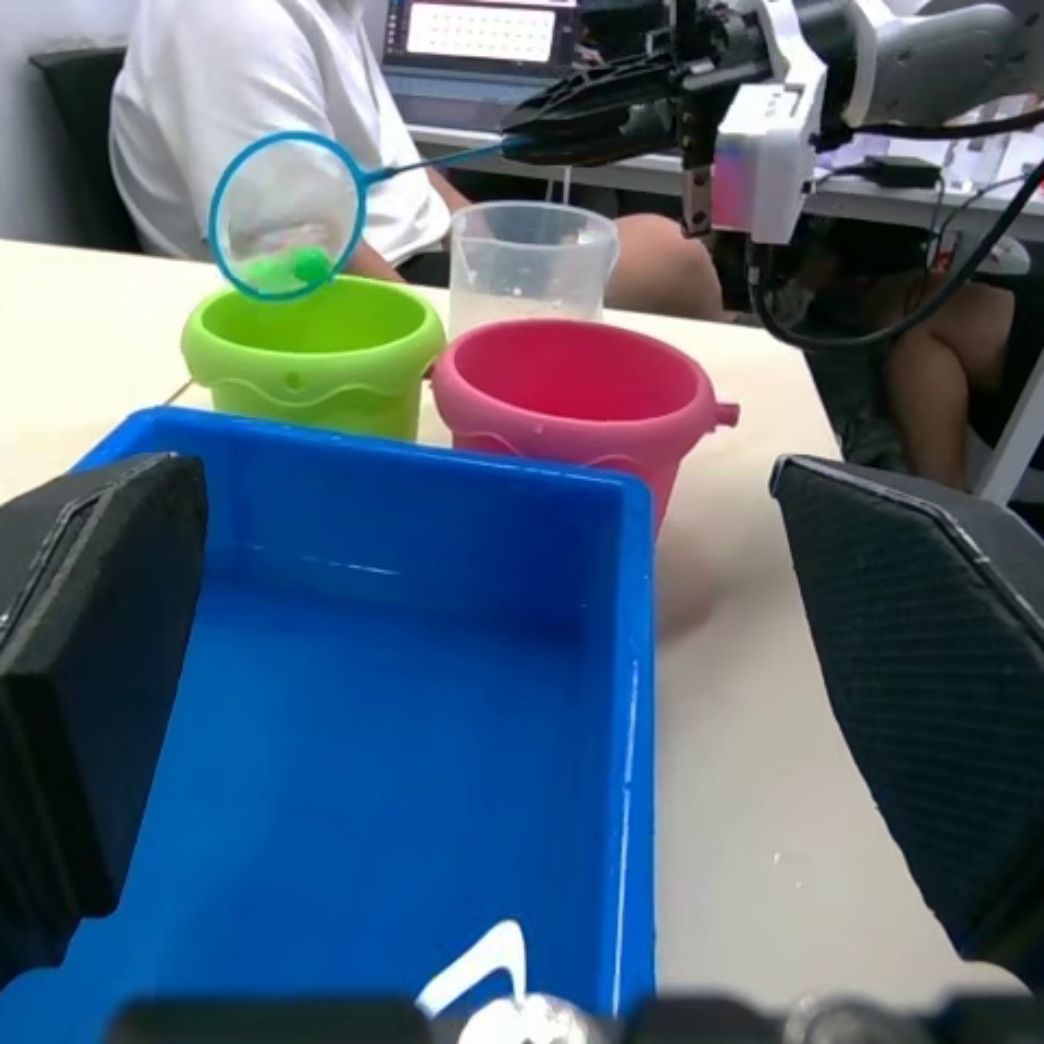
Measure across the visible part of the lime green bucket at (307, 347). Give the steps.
True size ≈ 10.0 cm
Endpoints: (189, 328), (427, 367)
Size in the image = √((427 - 189)² + (367 - 328)²) = 241 px
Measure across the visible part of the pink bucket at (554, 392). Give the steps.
True size ≈ 10.7 cm
Endpoints: (448, 348), (689, 448)
Size in the image = √((689 - 448)² + (448 - 348)²) = 261 px
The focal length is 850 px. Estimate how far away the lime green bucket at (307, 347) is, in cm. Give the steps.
Distance = focal length × true size / size in the image = 850 × 10.0 / 241 = 35.3 cm
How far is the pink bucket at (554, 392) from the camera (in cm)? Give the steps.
Distance = focal length × true size / size in the image = 850 × 10.7 / 261 = 34.8 cm
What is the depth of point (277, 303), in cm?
39.7
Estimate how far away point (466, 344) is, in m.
0.358
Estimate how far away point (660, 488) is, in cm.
32.2
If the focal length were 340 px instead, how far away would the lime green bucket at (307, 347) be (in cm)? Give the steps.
Distance = focal length × true size / size in the image = 340 × 10.0 / 241 = 14.1 cm
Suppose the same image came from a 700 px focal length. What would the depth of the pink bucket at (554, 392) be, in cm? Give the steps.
Distance = focal length × true size / size in the image = 700 × 10.7 / 261 = 28.7 cm
